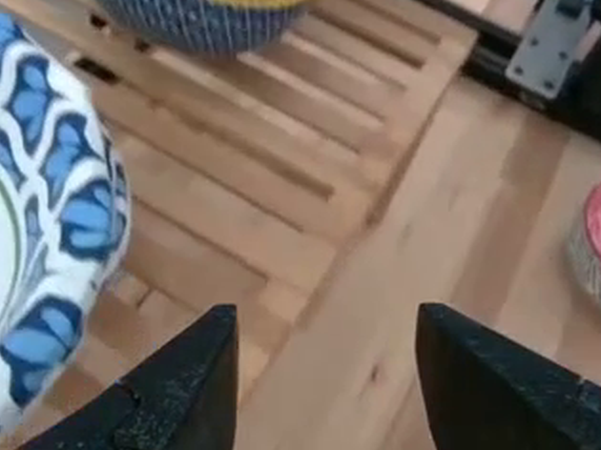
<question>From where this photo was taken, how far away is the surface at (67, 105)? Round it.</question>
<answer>Around 7 inches.</answer>
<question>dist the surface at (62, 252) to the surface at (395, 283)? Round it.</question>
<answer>Estimated: 13 inches.</answer>
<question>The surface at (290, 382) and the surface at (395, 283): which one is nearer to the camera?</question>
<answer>Should be the surface at (290, 382).</answer>
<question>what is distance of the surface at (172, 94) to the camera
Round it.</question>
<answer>Somewhere near 11 inches.</answer>
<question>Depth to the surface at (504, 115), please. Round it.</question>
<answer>Depth: 24 inches.</answer>
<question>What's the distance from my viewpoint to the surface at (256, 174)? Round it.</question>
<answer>The surface at (256, 174) sits about 11 inches away.</answer>
